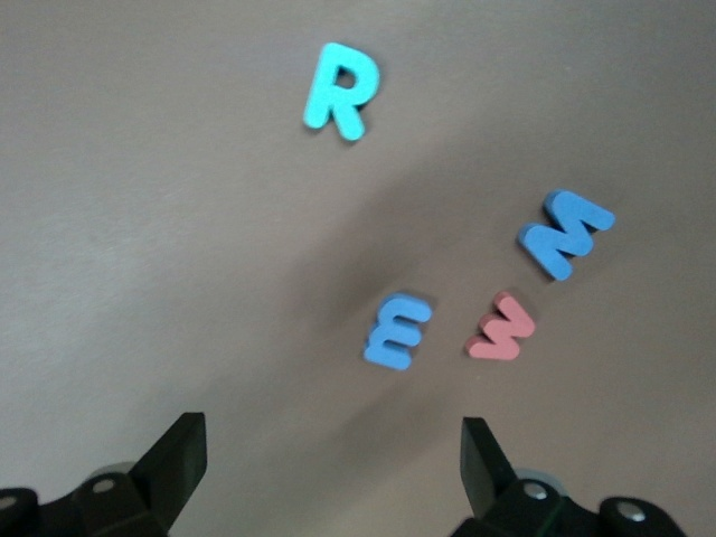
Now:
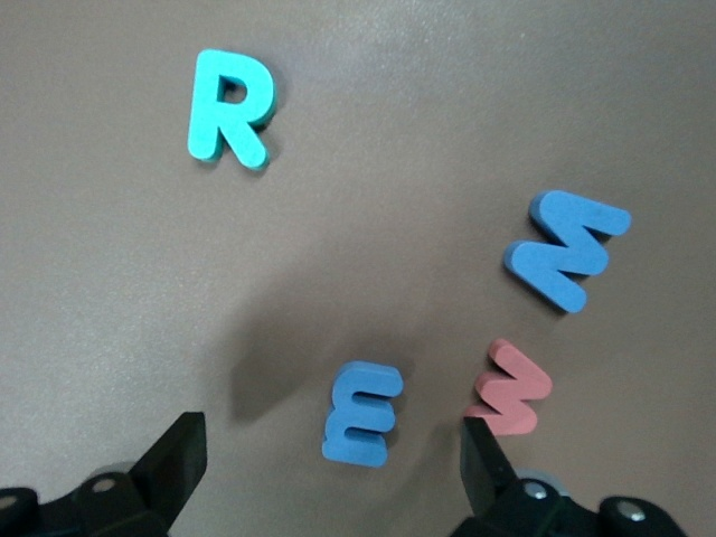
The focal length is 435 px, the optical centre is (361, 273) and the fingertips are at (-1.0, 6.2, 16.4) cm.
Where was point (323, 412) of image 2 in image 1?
[368, 326]
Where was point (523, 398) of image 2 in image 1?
[512, 335]
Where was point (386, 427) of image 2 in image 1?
[413, 343]
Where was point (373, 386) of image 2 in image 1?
[409, 313]
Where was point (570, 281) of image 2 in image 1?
[562, 258]
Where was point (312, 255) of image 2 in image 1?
[379, 211]
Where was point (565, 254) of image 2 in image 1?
[563, 238]
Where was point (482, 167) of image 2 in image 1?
[517, 164]
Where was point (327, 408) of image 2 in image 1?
[372, 324]
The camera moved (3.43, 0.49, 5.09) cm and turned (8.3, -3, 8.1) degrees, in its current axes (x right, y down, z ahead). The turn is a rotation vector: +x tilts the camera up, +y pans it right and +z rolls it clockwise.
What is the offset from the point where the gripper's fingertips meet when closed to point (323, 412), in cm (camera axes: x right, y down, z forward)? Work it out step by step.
Same point in image 1: (368, 326)
Lens distortion: small
Corrected for the turn = (368, 326) rotated by (-8.3, 3, -8.1) degrees = (404, 388)
Parallax in x = 404 - 323 = 81 px
Pixels from centre = 404 - 361 = 43 px
Depth = (focal length * move right - pixels from centre * move ahead) / parallax = (435 * 3.43 - 43 * 5.09) / 81 = (1492.05 - 218.87) / 81 = 1273.18 / 81 = 15.7 cm
Right of the camera = (x - centre x) * depth / focal length = (323 - 361) * 15.7 / 435 = -1.4 cm
Down from the camera = (y - centre y) * depth / focal length = (412 - 273) * 15.7 / 435 = 5.0 cm
Offset = (right, down, depth) - fingertips = (-1.4, 5.0, 15.7) - (-1.0, 6.2, 16.4) = (-0.4, -1.2, -0.7) cm
Is that point where the fingertips would close? maybe
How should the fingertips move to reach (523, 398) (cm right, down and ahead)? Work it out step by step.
Same point in image 1: (512, 335)
Lens distortion: small
Corrected for the turn = (512, 335) rotated by (-8.3, 3, -8.1) degrees = (555, 378)
Parallax in x = 555 - 523 = 32 px
Pixels from centre = 555 - 361 = 194 px
Depth = (focal length * move right - pixels from centre * move ahead) / parallax = (435 * 3.43 - 194 * 5.09) / 32 = (1492.05 - 987.46) / 32 = 504.59 / 32 = 15.8 cm
Right of the camera = (x - centre x) * depth / focal length = (523 - 361) * 15.8 / 435 = 5.9 cm
Down from the camera = (y - centre y) * depth / focal length = (398 - 273) * 15.8 / 435 = 4.5 cm
Offset = (right, down, depth) - fingertips = (5.9, 4.5, 15.8) - (-1.0, 6.2, 16.4) = (6.9, -1.7, -0.6) cm
Is that point where the fingertips would close? no
